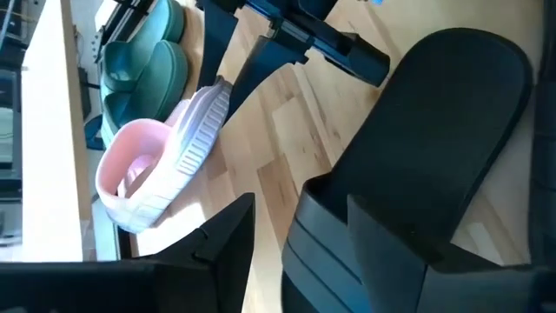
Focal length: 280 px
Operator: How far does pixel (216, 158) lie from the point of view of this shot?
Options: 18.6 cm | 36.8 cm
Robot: 36.8 cm
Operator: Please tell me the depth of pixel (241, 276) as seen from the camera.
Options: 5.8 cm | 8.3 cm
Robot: 8.3 cm
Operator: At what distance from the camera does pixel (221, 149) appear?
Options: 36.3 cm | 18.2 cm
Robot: 36.3 cm
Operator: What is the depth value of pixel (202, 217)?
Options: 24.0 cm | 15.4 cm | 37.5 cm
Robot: 37.5 cm
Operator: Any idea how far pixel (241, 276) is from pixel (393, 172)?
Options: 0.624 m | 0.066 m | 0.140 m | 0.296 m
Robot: 0.140 m
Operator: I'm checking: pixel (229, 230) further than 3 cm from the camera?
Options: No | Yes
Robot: Yes
